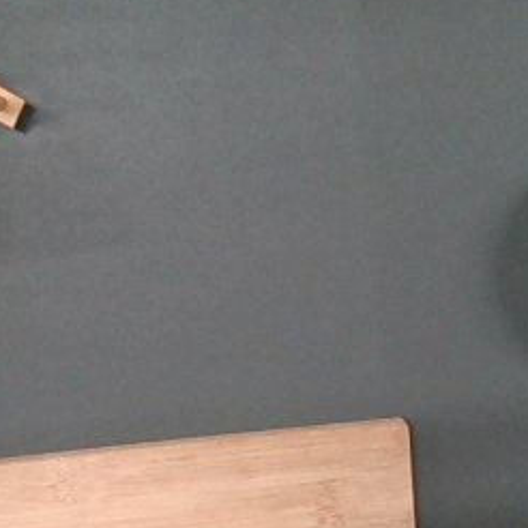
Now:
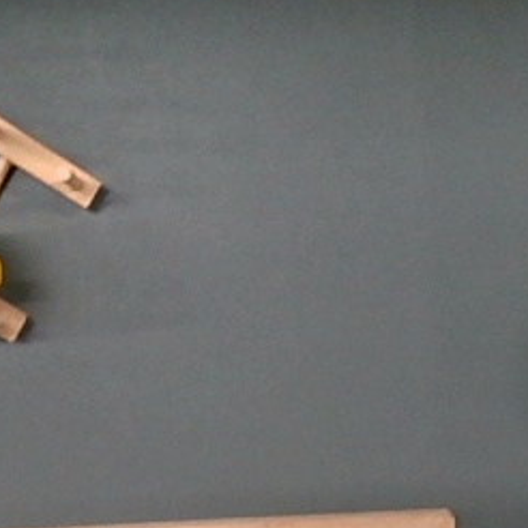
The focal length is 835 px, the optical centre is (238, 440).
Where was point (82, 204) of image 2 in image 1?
[8, 125]
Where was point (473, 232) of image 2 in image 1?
[414, 129]
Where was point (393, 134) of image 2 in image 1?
[326, 28]
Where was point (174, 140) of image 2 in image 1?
[98, 50]
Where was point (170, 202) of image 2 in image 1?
[99, 117]
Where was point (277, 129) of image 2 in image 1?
[204, 31]
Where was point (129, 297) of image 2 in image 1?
[65, 218]
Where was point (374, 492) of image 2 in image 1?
[327, 404]
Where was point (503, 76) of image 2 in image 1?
out of view
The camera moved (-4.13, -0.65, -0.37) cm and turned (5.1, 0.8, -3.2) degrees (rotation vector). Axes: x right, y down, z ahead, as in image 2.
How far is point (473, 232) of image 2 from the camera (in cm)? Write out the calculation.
In image 1: (414, 129)
Lens distortion: small
With the camera's turn undone = (414, 129) rotated by (-5.1, -0.8, 3.2) degrees = (412, 221)
Shift in x = 412 − 473 = -61 px
Pixels from centre = 412 − 238 = 174 px
Depth = (focal length × move right − pixels from centre × move ahead) ÷ shift = (835 × (-4.13) − 174 × (-0.37)) ÷ (-61) = (-3448.55 − (-64.38)) ÷ (-61) = -3384.17 ÷ (-61) = 55.5 cm
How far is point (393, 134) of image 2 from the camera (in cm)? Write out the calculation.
In image 1: (326, 28)
Lens distortion: small
With the camera's turn undone = (326, 28) rotated by (-5.1, -0.8, 3.2) degrees = (331, 122)
Shift in x = 331 − 393 = -62 px
Pixels from centre = 331 − 238 = 93 px
Depth = (focal length × move right − pixels from centre × move ahead) ÷ shift = (835 × (-4.13) − 93 × (-0.37)) ÷ (-62) = (-3448.55 − (-34.41)) ÷ (-62) = -3414.14 ÷ (-62) = 55.1 cm
